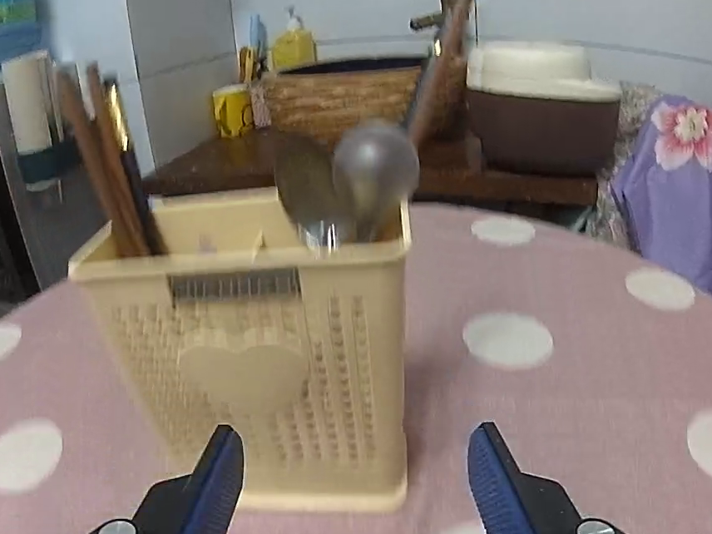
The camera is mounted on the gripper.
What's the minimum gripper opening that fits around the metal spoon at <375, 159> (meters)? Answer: roughly 0.032 m
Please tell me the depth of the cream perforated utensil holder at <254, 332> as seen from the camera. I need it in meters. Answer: roughly 0.202 m
